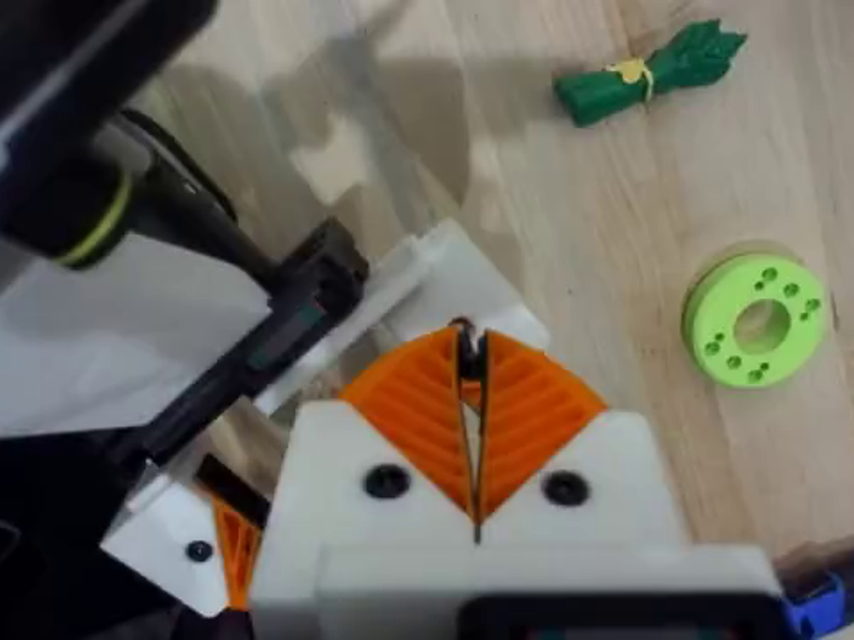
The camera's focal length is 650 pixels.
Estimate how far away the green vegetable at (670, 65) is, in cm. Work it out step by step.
True span ≈ 10.2 cm
Edge pixels: (566, 109), (745, 35)
Span in the image = √((745 − 566)² + (109 − 35)²) = 194 px
Depth = focal length × true span ÷ span in the image = 650 × 10.2 ÷ 194 = 34.2 cm
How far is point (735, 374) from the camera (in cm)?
42.2
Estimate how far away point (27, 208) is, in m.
0.089
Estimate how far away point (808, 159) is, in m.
0.403
